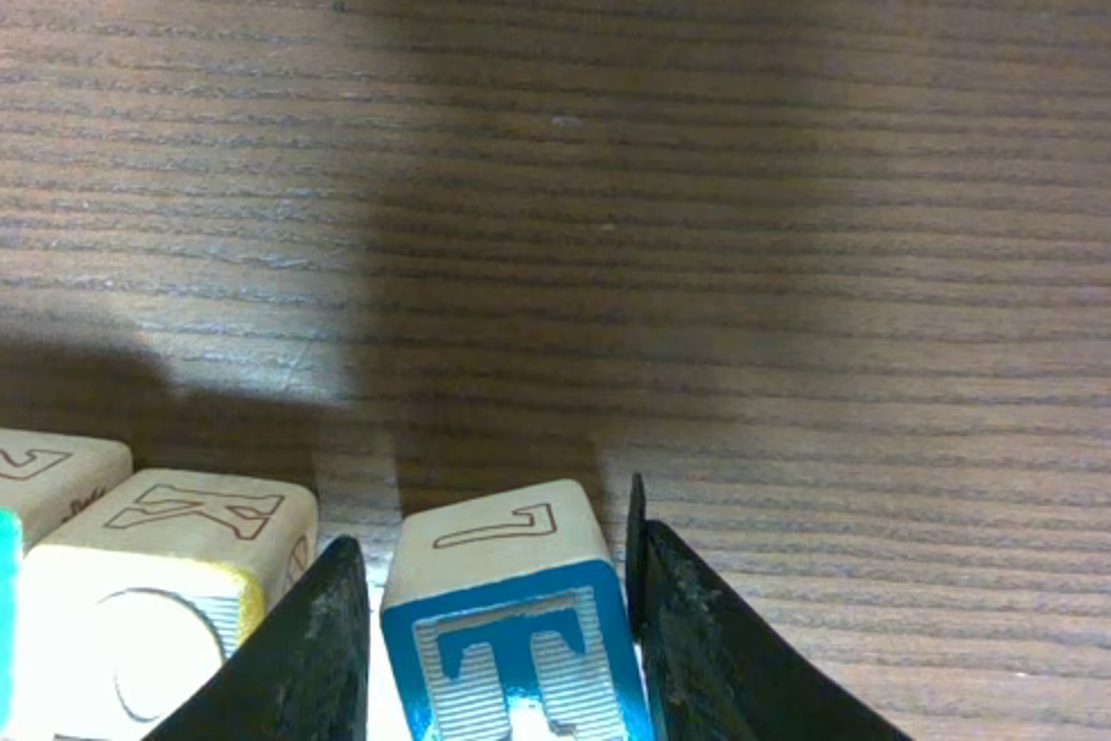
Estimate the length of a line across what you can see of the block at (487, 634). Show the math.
Real size ≈ 2.7 cm
Opposite edges: (389, 657), (622, 605)
Size in pixels = √((622 − 389)² + (657 − 605)²) = 239 px
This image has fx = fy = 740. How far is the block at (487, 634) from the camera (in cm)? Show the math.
Depth = focal length × real size ÷ size in pixels = 740 × 2.7 ÷ 239 = 8.4 cm
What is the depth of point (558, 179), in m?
0.111
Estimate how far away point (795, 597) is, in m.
0.120
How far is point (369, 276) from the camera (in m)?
0.112
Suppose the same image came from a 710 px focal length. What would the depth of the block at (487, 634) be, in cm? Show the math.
Depth = focal length × real size ÷ size in pixels = 710 × 2.7 ÷ 239 = 8.0 cm
